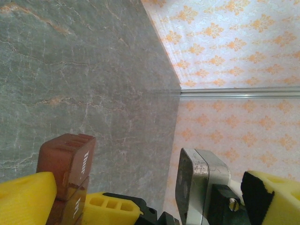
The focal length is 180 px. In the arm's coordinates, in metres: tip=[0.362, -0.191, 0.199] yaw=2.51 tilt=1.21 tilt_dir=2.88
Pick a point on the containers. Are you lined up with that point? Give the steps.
Containers: at (66, 160)
Going straight down, the gripper lands at: (83, 169)
Gap right in the picture ≈ -0.017 m
Gap up in the picture ≈ 0.011 m
Picture right, in the arm's axes = (cos(yaw), sin(yaw)) = (cos(2.51), sin(2.51)) = (-0.807, 0.590)
Picture up, in the arm's axes = (-sin(yaw), cos(yaw)) = (-0.590, -0.807)
Move = gap right * picture right + gap up * picture up = -0.017 * (-0.807, 0.590) + 0.011 * (-0.590, -0.807) = (0.007, -0.019) m
Goal = tip + move = (0.362, -0.191) + (0.007, -0.019) = (0.369, -0.210) m
Length of the move = sqrt(0.007^2 + (-0.019)^2) = 0.02025 m
Lined up (within 0.02 m)? 0.02025 >= 0.02, so no
